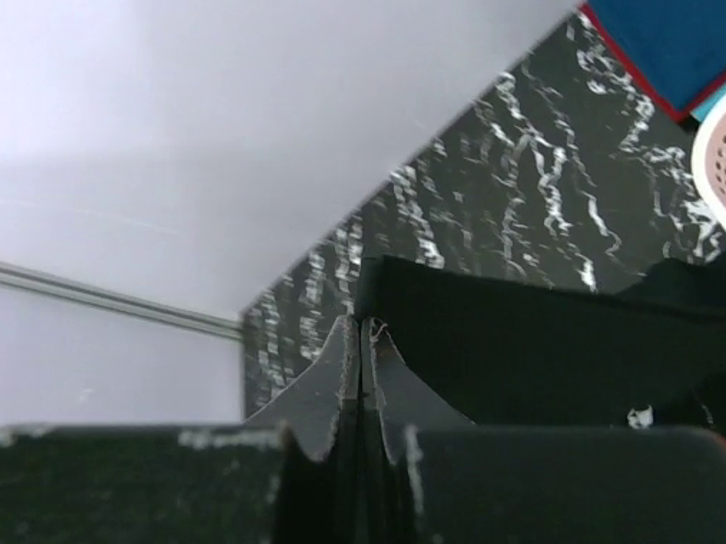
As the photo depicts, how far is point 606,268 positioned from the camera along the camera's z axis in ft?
1.915

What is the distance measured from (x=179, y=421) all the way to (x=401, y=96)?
2.303 feet

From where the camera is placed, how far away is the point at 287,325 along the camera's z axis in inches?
41.15

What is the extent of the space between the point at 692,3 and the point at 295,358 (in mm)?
760

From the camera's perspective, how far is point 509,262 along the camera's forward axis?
68.7cm

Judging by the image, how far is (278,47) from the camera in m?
0.702

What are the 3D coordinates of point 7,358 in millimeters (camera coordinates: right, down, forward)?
(-578, 141, 911)

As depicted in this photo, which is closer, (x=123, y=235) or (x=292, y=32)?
(x=292, y=32)

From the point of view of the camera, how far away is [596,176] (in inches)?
24.54

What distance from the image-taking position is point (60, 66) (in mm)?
674

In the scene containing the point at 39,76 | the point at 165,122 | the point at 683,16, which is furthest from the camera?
the point at 165,122

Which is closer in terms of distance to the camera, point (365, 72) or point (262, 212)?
point (365, 72)

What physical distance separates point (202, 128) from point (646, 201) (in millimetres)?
575

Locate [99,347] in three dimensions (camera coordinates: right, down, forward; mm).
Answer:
(-477, 136, 1017)

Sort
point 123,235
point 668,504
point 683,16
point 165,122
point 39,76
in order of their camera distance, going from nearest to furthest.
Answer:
1. point 668,504
2. point 683,16
3. point 39,76
4. point 165,122
5. point 123,235

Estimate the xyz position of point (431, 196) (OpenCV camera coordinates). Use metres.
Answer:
(0.102, -0.112, 0.833)

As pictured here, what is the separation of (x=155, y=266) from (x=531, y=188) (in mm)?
682

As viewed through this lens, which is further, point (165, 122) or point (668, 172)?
point (165, 122)

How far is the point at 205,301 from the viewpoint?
113.9 centimetres

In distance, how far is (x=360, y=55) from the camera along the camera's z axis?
0.729 meters

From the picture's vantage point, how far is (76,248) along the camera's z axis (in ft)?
3.109

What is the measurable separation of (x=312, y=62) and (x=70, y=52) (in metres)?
0.292

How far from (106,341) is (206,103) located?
0.520 m
